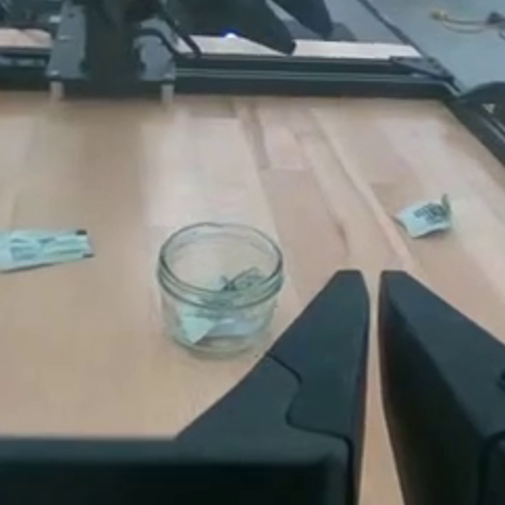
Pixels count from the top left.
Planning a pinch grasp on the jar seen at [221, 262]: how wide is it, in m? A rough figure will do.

0.07

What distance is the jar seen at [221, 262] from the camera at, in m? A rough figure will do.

0.40

